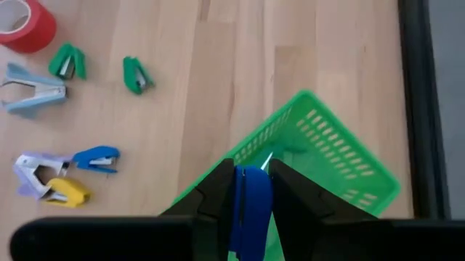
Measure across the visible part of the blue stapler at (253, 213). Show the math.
Physical span: about 1.3 cm
Edges: (233, 212), (270, 215)
Span in the image = sqrt((270 - 233)^2 + (215 - 212)^2) = 37 px
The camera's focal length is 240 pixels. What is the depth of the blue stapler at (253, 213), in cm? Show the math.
Distance = focal length * physical span / span in the image = 240 * 1.3 / 37 = 8.4 cm
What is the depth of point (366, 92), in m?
0.260
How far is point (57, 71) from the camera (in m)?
0.248
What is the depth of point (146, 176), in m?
0.243
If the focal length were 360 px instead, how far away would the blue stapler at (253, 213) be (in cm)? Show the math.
Distance = focal length * physical span / span in the image = 360 * 1.3 / 37 = 12.6 cm
